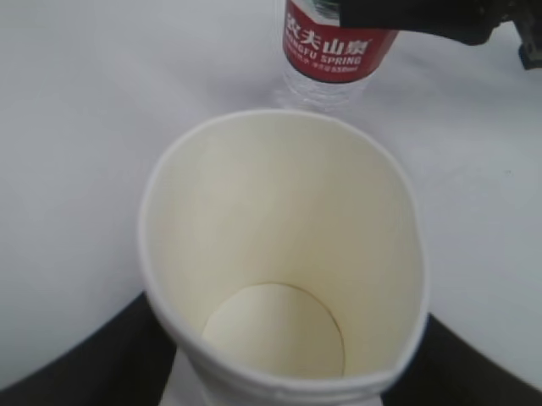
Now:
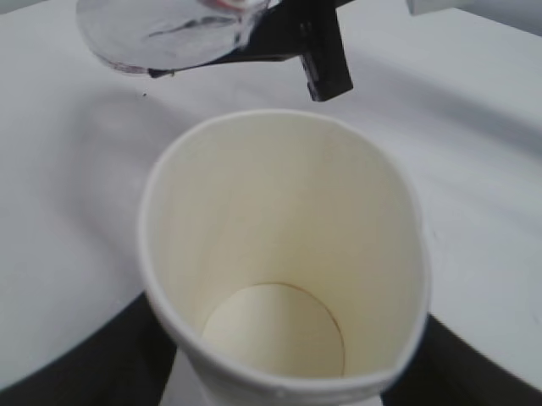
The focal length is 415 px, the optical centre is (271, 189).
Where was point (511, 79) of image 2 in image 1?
out of view
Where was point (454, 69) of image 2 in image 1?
out of view
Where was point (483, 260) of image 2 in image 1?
out of view
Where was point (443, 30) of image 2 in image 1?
out of view
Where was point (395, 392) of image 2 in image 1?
on the gripper
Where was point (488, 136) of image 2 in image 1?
out of view
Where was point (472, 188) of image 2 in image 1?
out of view
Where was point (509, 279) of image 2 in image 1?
out of view
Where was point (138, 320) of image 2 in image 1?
on the gripper
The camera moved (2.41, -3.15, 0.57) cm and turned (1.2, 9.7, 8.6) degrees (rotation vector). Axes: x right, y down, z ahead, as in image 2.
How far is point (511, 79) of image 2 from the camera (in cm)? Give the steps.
Same point in image 1: out of view, so can't triangulate
Depth ~ 46.3 cm
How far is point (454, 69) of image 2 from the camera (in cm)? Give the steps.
Same point in image 1: out of view, so can't triangulate
Depth ~ 46.3 cm
